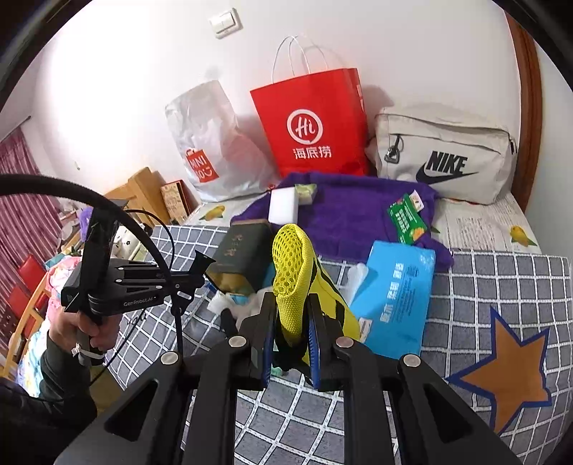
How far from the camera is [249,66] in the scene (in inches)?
18.49

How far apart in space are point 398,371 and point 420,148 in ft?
1.447

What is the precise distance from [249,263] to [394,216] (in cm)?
26.7

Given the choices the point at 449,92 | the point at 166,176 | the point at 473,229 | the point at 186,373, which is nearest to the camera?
the point at 186,373

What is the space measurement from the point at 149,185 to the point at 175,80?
52.5 cm

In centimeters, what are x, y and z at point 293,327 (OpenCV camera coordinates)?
(0.1, 3.9, 9.7)

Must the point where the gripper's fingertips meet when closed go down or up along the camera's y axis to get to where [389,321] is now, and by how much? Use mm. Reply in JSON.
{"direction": "down", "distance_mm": 42}

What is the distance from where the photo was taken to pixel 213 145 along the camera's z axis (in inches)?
18.35

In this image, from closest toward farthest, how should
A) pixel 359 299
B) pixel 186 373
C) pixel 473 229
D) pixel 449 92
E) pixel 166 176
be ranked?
pixel 186 373 < pixel 359 299 < pixel 473 229 < pixel 449 92 < pixel 166 176

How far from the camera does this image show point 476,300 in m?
0.218

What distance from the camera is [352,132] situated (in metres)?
0.406

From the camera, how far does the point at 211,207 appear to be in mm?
610

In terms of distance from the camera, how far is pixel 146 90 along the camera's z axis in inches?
23.17

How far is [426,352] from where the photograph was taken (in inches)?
7.91

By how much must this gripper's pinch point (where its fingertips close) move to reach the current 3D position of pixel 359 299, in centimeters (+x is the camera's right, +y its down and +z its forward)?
(7.4, 2.6, 9.9)

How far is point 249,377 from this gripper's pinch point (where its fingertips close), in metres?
0.069

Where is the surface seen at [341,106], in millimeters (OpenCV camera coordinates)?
(102, -273, 373)

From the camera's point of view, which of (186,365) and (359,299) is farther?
(359,299)

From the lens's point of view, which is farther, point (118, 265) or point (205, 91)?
point (205, 91)

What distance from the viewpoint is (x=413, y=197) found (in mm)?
368

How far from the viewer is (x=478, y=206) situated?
34.2 centimetres

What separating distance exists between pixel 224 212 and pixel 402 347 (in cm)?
51.8

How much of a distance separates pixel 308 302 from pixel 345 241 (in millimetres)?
236

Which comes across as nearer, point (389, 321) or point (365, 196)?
point (389, 321)

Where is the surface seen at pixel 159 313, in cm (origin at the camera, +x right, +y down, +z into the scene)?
(-25.4, 13.6, 35.8)

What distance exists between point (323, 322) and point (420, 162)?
0.422 metres

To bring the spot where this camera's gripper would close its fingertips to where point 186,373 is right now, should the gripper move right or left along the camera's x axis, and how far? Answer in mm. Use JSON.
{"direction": "left", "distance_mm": 38}
